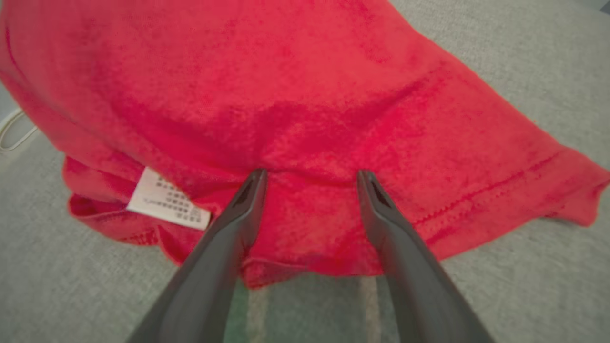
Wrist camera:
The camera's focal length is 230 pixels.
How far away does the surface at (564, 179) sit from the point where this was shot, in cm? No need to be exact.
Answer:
9 cm
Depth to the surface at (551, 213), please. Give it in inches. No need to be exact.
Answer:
3 in
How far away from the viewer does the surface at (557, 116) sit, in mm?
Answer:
101 mm
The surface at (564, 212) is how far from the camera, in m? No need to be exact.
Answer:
0.08 m
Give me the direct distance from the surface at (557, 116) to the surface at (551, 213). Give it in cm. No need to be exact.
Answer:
5 cm
